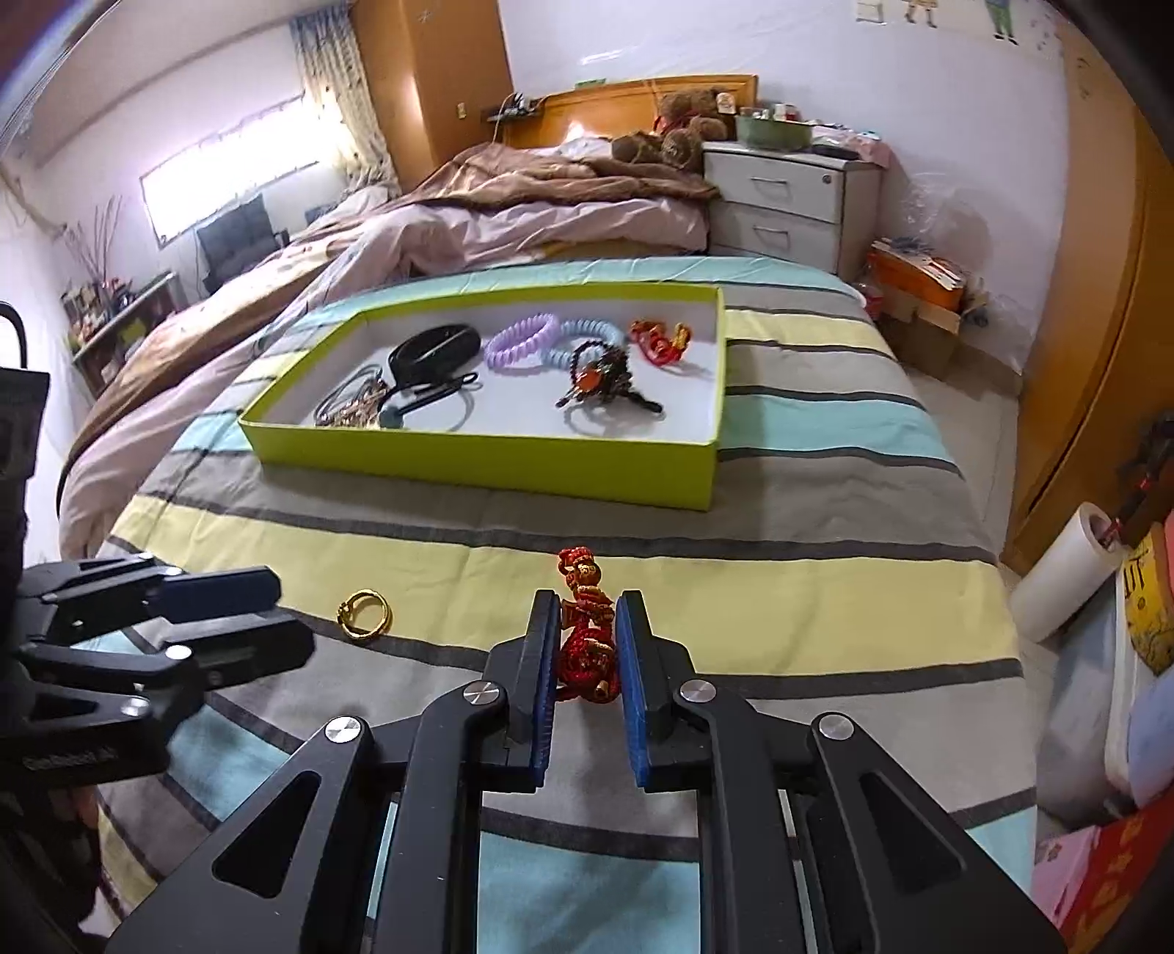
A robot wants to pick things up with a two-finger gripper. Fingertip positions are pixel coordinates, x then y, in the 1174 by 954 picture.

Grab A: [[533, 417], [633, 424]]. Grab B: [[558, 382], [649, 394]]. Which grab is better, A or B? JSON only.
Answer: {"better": "B", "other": "slips"}

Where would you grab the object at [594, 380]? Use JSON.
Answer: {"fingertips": [[543, 386], [665, 397]]}

